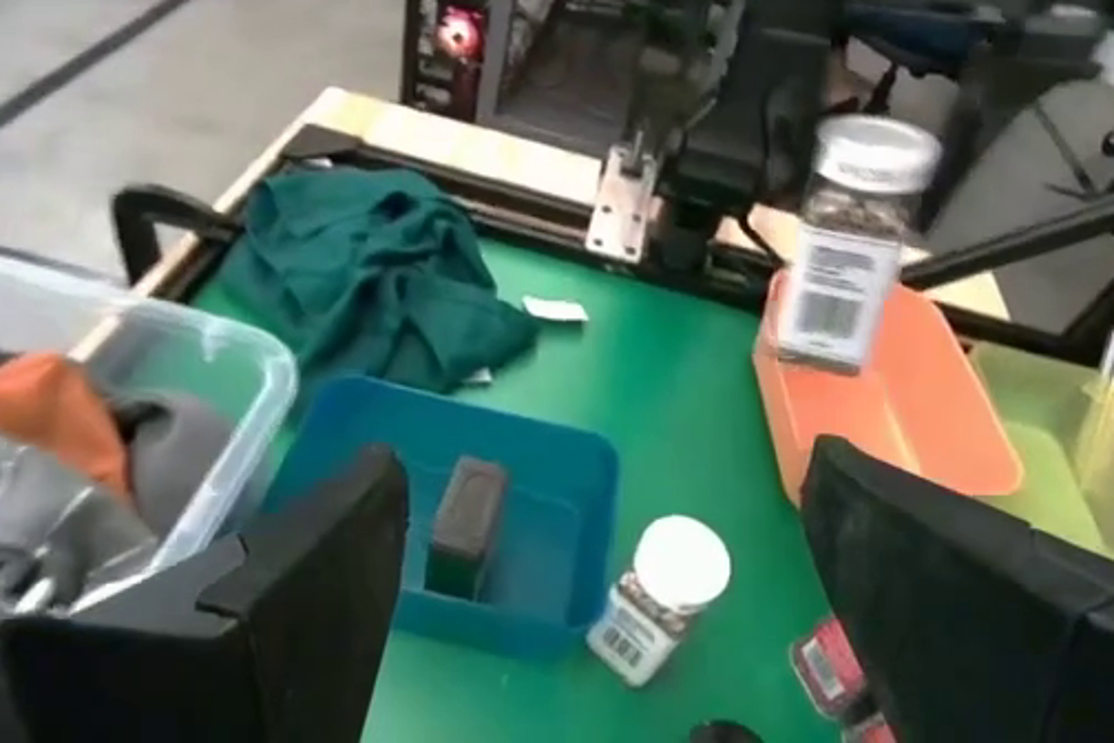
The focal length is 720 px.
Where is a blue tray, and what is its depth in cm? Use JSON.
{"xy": [566, 511], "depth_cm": 47.4}
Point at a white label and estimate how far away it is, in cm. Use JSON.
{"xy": [847, 264], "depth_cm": 29.7}
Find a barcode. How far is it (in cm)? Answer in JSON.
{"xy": [827, 310], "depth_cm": 31.2}
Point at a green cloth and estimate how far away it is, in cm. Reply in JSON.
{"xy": [356, 257], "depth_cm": 54.1}
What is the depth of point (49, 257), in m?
1.700
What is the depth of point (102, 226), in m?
1.810
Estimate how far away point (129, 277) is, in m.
0.616
